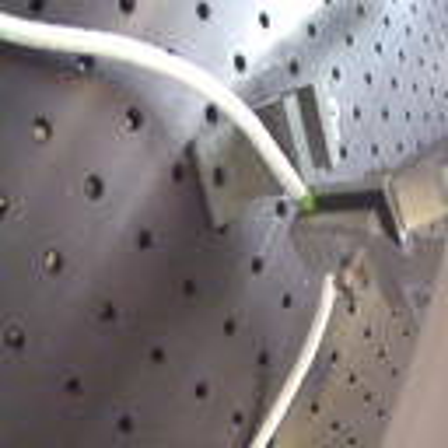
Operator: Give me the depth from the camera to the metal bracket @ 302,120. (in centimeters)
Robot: 15.9
